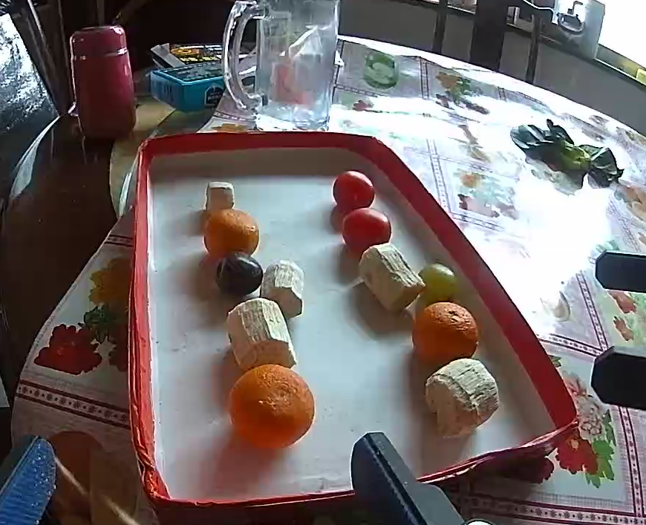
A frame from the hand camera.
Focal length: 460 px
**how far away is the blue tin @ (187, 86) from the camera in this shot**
0.466 m

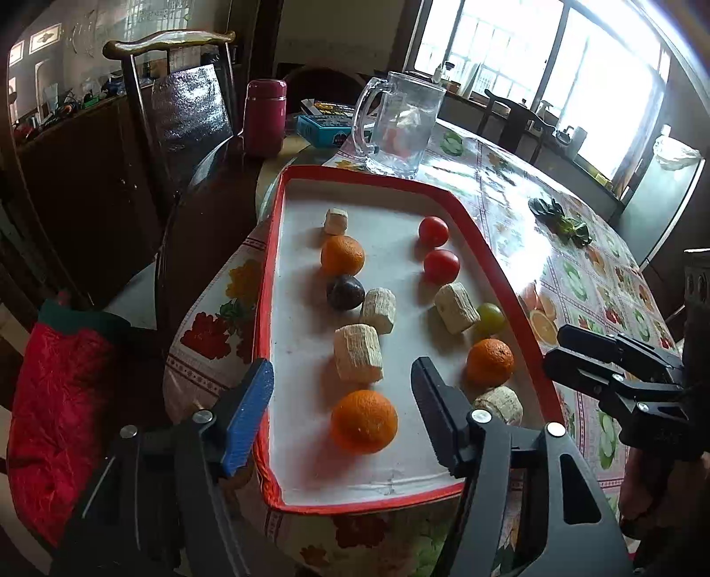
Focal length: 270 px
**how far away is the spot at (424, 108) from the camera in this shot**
0.284 m

